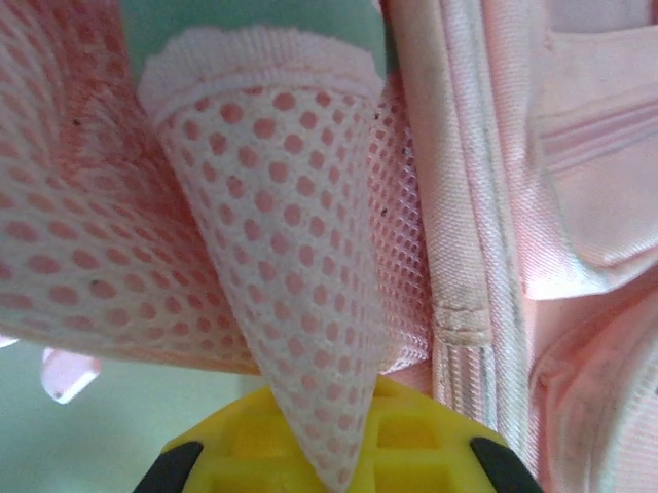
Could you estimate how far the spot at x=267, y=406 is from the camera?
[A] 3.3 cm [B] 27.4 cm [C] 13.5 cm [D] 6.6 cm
D
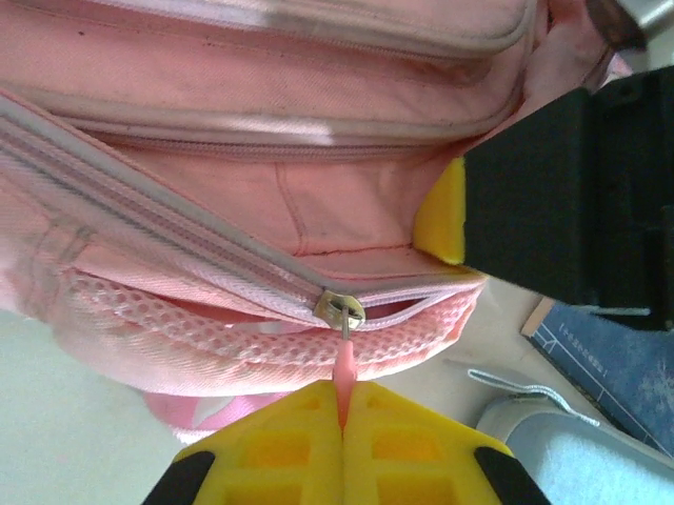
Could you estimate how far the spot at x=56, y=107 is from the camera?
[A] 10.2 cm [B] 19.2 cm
A
